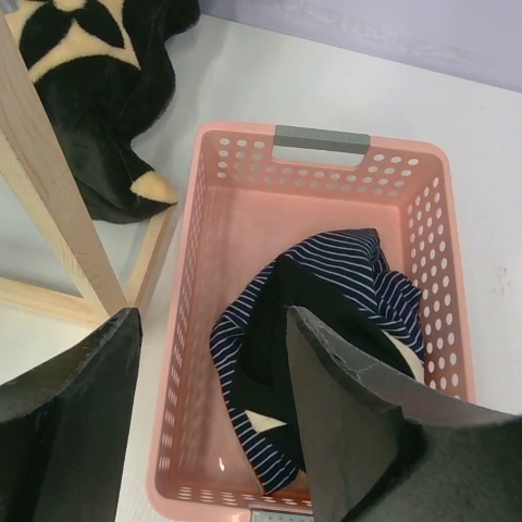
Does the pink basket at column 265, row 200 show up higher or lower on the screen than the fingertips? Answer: higher
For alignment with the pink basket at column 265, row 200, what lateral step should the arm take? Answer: right 4.8 centimetres
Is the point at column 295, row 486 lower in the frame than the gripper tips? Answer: yes
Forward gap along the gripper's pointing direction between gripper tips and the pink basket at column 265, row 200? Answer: 25.1 centimetres
